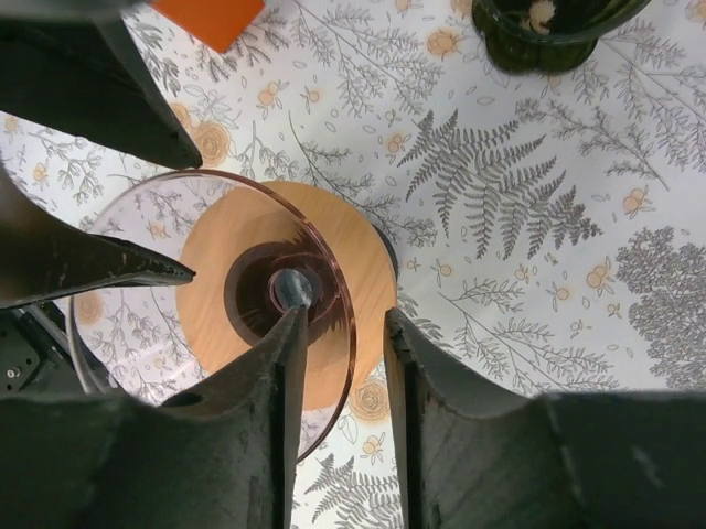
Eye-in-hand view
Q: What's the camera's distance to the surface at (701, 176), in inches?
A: 11.7 in.
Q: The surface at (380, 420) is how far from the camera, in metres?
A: 0.367 m.
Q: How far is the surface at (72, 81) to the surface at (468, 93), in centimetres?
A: 27.7 cm.
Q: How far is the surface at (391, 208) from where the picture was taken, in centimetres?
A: 34.8 cm.
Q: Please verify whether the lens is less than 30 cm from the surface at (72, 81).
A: Yes.
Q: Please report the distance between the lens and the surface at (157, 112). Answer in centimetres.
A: 13.6 cm.
